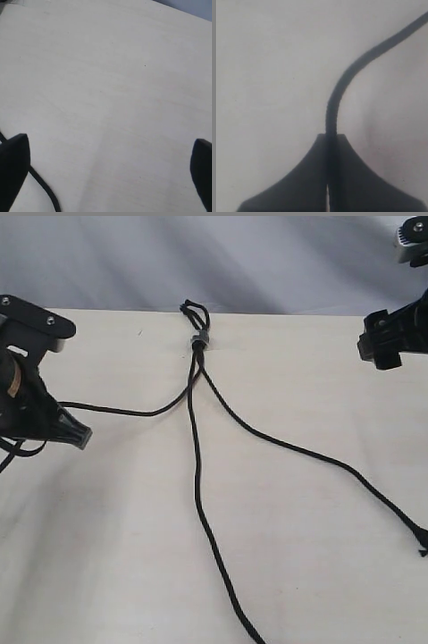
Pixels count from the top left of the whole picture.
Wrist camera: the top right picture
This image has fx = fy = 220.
Is it the case that pixel (409,39) lies farther from the camera than pixel (289,122)? Write 1 for yes and 0 for no.
=> 0
Tell me the distance from the viewpoint to pixel (401,29). Give it in centimeters.
=> Approximately 21.7 centimeters.
How far back from the lens is pixel (311,87) (centimeters)?
=> Pixel (311,87) sits about 24.9 centimeters away.
Depth-wise, pixel (286,117) or pixel (389,177): which comes first?
=> Pixel (389,177) is closest.
What's the range from the camera to pixel (230,9) (centimeters)?
=> 31.4 centimeters, roughly.
Q: distance between pixel (409,39) and pixel (401,29) (centimeters)?
=> Just about 1.3 centimeters.
how far is pixel (289,122) from pixel (286,117) in real life
Give it in centimeters.
=> They're about 0.6 centimeters apart.
Distance, pixel (311,87) to pixel (389,177) (centimeters)?
=> Close to 12.4 centimeters.
